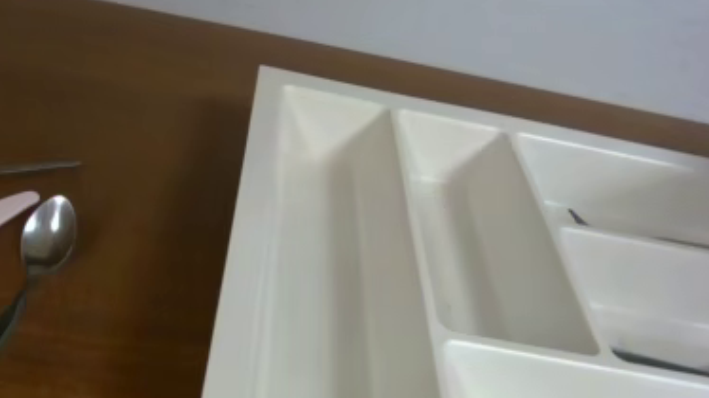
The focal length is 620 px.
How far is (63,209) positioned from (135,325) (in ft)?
0.238

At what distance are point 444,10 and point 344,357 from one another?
1.343 feet

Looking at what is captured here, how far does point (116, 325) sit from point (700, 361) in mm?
328

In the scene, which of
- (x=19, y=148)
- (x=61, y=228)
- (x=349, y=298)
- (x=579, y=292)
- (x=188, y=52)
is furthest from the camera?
(x=188, y=52)

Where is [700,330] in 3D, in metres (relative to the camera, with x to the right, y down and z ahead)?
(0.210, 0.082, 0.400)

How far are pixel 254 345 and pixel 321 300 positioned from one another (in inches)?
4.14

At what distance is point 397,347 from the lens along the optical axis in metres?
0.284

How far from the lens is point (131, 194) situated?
0.357 meters

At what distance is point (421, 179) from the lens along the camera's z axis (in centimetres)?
44.6

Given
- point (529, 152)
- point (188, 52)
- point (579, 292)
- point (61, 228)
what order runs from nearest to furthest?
point (61, 228) → point (579, 292) → point (529, 152) → point (188, 52)

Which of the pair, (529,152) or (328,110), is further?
(529,152)

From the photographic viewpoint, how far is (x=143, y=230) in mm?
334

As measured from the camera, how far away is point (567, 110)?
0.634 meters

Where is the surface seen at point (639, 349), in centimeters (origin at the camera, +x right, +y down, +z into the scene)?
(16.2, 8.7, 37.0)

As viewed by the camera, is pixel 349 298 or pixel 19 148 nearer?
pixel 349 298

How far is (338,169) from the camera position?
0.428 meters

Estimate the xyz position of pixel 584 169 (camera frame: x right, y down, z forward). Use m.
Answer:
(0.158, -0.019, 0.457)

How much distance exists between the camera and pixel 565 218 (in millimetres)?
461

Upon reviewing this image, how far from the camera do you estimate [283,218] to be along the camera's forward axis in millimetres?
376

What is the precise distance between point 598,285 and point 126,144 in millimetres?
308

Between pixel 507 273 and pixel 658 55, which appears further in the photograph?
pixel 658 55

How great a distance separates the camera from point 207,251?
336mm

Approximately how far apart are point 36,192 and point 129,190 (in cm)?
5.3
